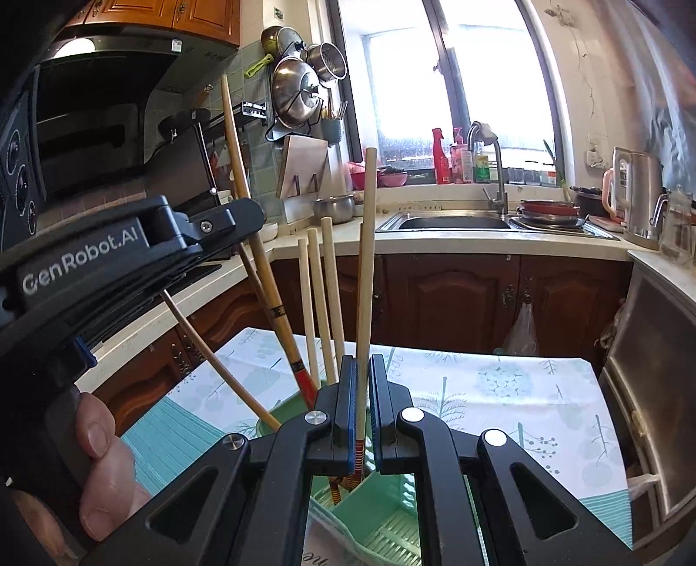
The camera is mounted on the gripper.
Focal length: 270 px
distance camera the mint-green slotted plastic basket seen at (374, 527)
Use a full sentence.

The camera sees the mint-green slotted plastic basket seen at (374, 527) at a depth of 5.8 inches.

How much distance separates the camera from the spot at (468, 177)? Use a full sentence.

The distance from the camera to the spot at (468, 177) is 40.6 inches.

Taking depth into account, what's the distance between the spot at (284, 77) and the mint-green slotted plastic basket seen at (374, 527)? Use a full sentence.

The straight-line distance between the spot at (284, 77) and the mint-green slotted plastic basket seen at (374, 527) is 46.3 inches.

